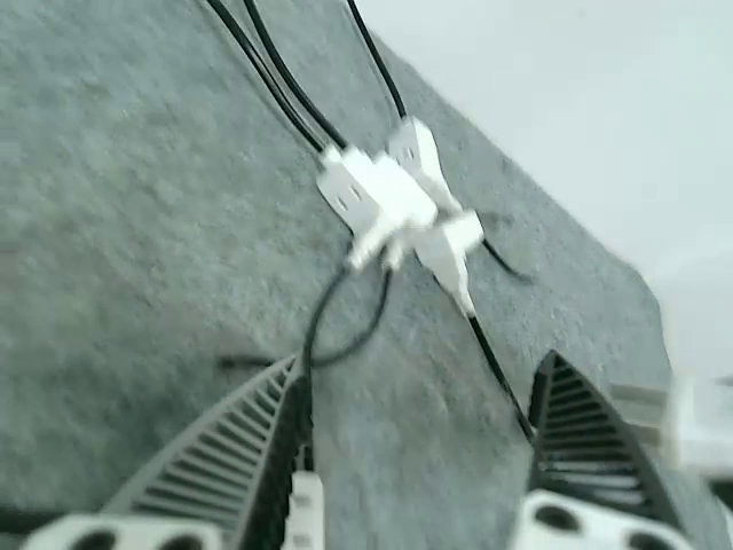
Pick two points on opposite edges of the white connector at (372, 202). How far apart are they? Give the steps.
Physical span: about 5.2 cm
Edge pixels: (343, 153), (392, 235)
Span in pixels = sqrt((392 - 343)^2 + (235 - 153)^2) = 96 px
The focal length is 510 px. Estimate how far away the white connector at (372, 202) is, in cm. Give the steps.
Distance from the camera = focal length * physical span / span in pixels = 510 * 5.2 / 96 = 27.6 cm
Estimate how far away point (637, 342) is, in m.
0.610
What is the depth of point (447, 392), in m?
0.300
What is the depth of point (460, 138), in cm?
47.8
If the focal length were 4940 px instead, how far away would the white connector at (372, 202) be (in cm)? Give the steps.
Distance from the camera = focal length * physical span / span in pixels = 4940 * 5.2 / 96 = 267.6 cm
